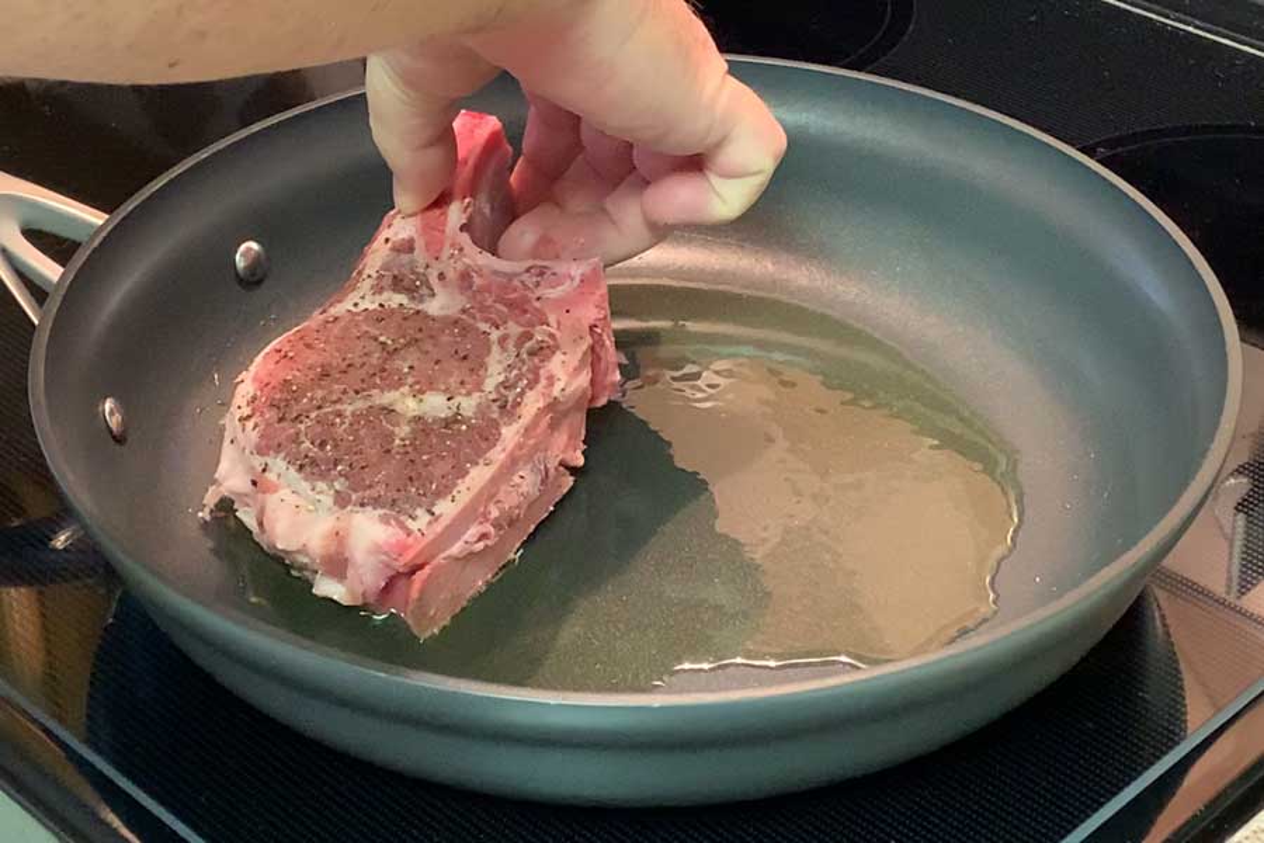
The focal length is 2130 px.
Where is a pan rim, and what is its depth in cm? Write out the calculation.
Pixel: (660, 703)
Opposite edges: (79, 509), (1225, 450)
Size in the image = √((1225 − 79)² + (509 − 450)²) = 1148 px
True size ≈ 27.6 cm
Depth = focal length × true size ÷ size in the image = 2130 × 27.6 ÷ 1148 = 51.2 cm
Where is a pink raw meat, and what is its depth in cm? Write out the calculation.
Pixel: (423, 403)
Opposite edges: (313, 589), (507, 146)
Size in the image = √((507 − 313)² + (589 − 146)²) = 484 px
True size ≈ 14.2 cm
Depth = focal length × true size ÷ size in the image = 2130 × 14.2 ÷ 484 = 62.5 cm
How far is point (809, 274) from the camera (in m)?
0.730
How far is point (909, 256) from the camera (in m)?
0.723
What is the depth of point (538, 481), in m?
0.628
